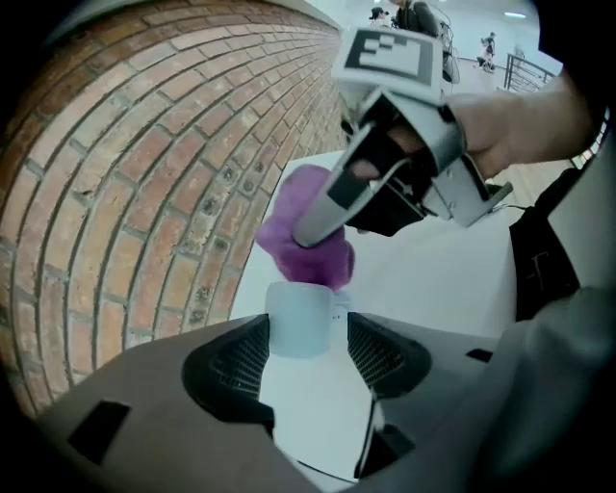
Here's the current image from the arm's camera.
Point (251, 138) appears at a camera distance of 35.2 cm.
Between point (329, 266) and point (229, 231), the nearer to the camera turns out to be point (329, 266).
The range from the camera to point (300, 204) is 13.2 cm.
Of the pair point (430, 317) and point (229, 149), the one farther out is point (229, 149).
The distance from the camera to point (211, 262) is 29.9 cm.
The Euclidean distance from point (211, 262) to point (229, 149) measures 28.1 cm.
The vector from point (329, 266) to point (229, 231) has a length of 29.7 cm.
